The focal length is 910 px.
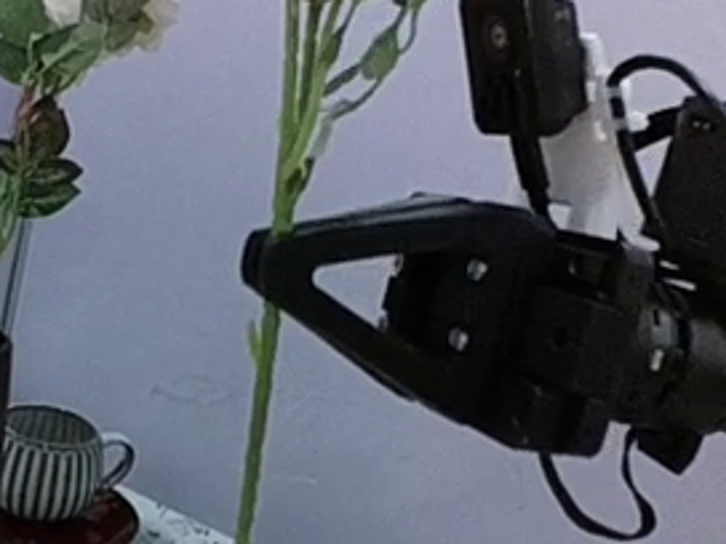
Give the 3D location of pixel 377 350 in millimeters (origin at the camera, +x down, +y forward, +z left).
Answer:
(22, 258, -4)

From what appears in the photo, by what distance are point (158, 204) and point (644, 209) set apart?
62.8 cm

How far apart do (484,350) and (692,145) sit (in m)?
0.12

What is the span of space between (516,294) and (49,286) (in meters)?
0.75

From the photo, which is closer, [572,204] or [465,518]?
[572,204]

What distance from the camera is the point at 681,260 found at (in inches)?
12.49

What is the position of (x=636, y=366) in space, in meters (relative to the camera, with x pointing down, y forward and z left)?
(0.029, 0.285, -0.089)

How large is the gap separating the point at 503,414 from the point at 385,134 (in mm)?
547

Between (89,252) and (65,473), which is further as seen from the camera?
(89,252)

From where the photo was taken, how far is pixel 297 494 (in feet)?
2.73

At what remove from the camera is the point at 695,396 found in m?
0.31

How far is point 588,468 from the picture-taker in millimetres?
748

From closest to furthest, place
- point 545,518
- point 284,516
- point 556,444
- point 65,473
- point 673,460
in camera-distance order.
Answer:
point 556,444, point 673,460, point 65,473, point 545,518, point 284,516

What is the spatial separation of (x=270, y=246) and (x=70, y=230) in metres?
0.71

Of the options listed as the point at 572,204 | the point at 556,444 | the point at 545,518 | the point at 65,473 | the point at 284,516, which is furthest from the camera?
the point at 284,516

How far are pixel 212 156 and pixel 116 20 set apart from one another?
310mm

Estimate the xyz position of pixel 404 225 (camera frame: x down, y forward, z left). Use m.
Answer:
(-0.013, 0.255, -0.012)

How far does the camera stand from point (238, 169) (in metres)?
0.83

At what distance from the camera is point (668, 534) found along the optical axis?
728mm

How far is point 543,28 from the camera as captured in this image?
10.47 inches

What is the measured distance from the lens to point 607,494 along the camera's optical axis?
74.6cm

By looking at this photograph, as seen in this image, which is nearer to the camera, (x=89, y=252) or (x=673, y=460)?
(x=673, y=460)

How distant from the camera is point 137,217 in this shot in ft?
2.86
